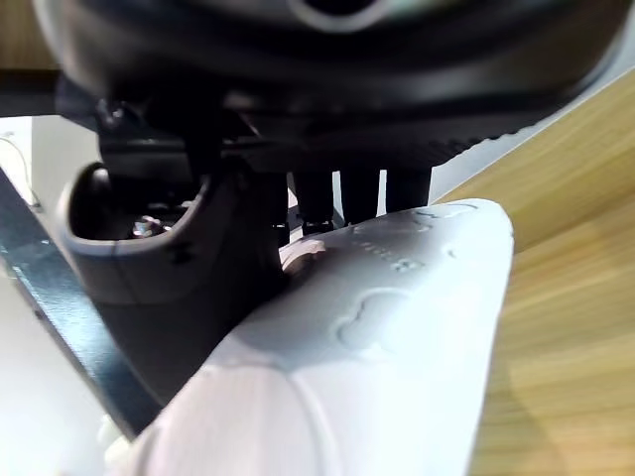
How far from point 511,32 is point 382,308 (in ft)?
0.16

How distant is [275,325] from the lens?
0.06 m

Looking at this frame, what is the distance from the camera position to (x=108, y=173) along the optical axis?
0.174 ft

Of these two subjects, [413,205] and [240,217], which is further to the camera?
[413,205]

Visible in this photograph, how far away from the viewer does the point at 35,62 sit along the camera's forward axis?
151 millimetres

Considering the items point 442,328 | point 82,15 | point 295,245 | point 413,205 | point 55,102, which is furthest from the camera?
point 55,102

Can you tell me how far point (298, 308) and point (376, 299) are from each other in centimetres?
1.6

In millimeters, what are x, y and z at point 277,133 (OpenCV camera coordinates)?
(-9, -20, 56)

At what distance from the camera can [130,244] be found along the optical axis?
46 mm

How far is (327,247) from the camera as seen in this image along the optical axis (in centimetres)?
8.3

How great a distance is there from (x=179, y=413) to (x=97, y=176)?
4.5 cm

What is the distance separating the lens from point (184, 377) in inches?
2.41

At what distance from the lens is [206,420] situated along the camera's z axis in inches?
1.84

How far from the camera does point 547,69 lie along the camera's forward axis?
0.05 m

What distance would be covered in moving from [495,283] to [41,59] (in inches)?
9.04

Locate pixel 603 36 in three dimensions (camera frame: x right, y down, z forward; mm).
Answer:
(42, -31, 43)

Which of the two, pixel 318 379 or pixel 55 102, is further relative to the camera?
pixel 55 102

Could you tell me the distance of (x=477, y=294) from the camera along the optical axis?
7.1 cm

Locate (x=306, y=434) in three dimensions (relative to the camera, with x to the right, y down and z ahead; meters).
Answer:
(-0.003, 0.028, 0.043)

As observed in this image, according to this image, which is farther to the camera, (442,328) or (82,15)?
(442,328)

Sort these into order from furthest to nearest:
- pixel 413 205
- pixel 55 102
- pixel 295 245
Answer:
pixel 55 102 > pixel 413 205 > pixel 295 245

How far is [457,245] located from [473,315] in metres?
0.02

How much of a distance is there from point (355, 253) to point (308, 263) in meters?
0.01
